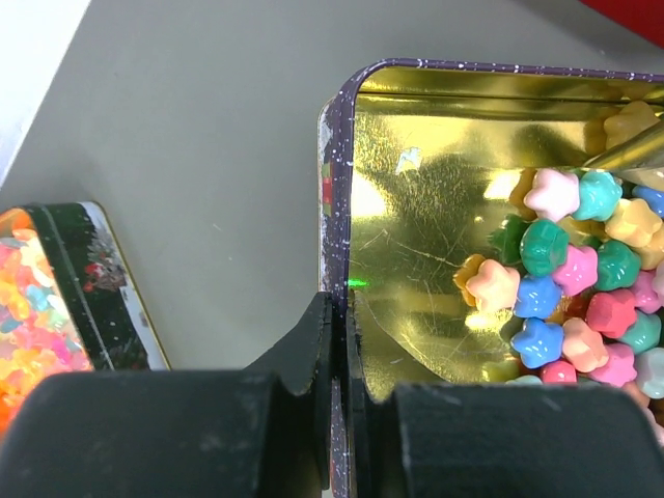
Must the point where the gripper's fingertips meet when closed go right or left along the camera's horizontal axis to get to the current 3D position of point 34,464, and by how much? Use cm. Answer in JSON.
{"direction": "left", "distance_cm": 2.4}

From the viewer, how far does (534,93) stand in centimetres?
16.2

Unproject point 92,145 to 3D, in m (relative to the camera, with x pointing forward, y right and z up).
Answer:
(0.295, -0.180, 0.076)

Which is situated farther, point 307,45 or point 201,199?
point 201,199

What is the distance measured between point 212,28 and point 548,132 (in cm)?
20.9

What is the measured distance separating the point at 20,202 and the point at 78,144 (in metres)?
0.079

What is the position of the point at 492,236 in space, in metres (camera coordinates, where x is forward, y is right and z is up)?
(0.197, 0.075, 0.007)

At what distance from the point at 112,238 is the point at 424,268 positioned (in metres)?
0.234

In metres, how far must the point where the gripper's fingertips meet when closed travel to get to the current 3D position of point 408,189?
0.067

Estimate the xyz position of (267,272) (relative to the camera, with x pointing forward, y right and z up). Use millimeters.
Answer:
(271, -47, -15)

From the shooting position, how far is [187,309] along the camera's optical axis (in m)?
0.294

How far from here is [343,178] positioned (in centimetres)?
11.8

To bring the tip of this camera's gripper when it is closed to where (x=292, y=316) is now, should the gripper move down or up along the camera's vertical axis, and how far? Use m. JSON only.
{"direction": "down", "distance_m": 0.026}

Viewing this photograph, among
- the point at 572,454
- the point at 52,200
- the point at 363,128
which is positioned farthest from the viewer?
the point at 52,200

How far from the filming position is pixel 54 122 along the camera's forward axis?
0.302m

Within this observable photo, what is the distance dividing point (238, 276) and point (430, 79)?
0.606ft

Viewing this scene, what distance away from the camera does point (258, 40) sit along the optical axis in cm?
24.8

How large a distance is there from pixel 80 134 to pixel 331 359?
29.7 cm

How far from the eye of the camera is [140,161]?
0.286m

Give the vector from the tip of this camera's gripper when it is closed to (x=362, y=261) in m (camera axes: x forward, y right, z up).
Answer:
(0.041, 0.011, 0.013)

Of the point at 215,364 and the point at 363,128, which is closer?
the point at 363,128

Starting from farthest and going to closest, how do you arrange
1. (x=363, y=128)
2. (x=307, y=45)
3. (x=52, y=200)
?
(x=52, y=200) > (x=307, y=45) > (x=363, y=128)

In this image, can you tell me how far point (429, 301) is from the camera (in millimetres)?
200

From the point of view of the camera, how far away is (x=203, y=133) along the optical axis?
268mm

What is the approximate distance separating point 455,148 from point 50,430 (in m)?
0.180

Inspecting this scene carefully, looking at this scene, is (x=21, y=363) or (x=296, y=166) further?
(x=21, y=363)

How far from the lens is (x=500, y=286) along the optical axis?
19.2 cm
